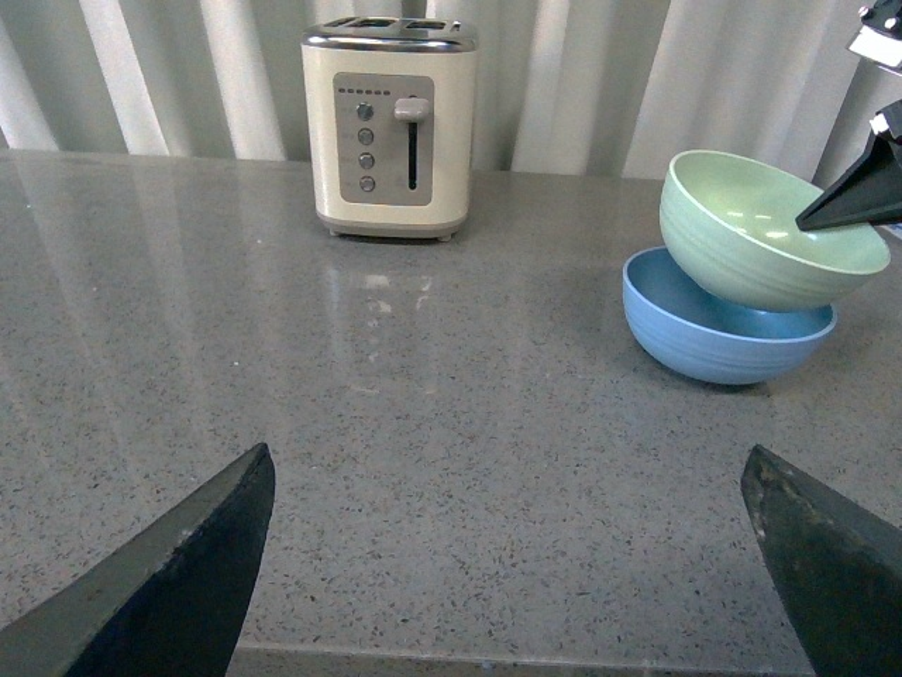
side offset from the fingertips to the blue bowl at (712, 339): right by 144 mm
side offset from the fingertips to the green bowl at (730, 208): right by 195 mm
forward gap from the fingertips along the gripper's pointing direction to the green bowl at (730, 208): 325 mm
gripper approach offset of the blue bowl at (712, 339): 208 mm
